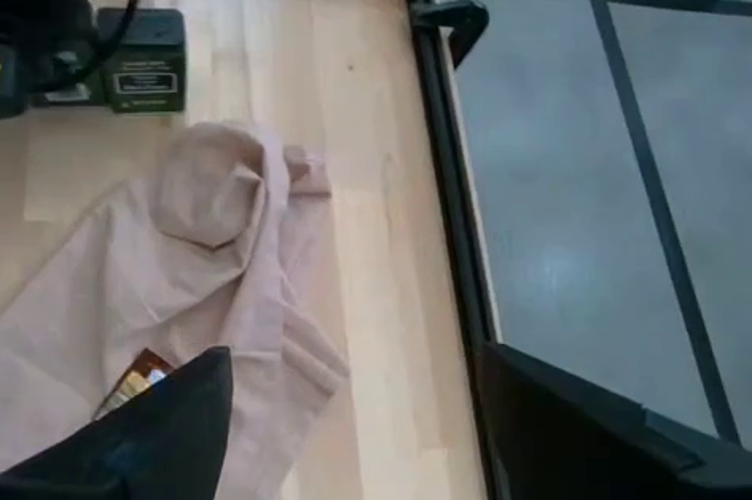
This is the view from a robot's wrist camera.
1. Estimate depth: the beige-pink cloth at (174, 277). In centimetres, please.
38 centimetres.
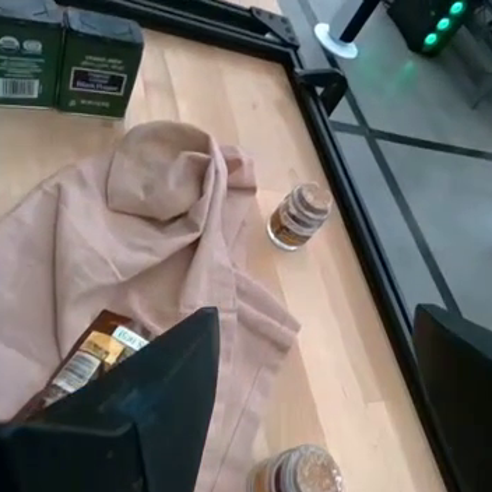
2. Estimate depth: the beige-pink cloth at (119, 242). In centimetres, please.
33 centimetres.
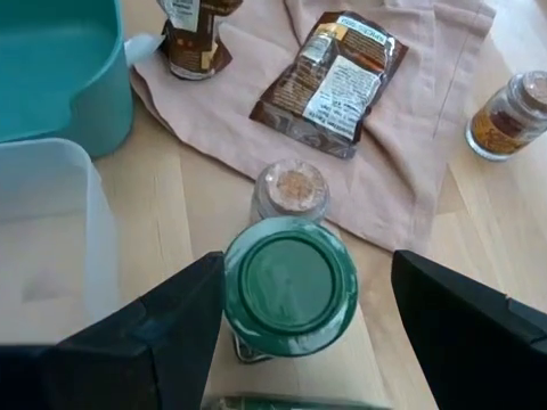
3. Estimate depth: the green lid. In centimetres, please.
12 centimetres.
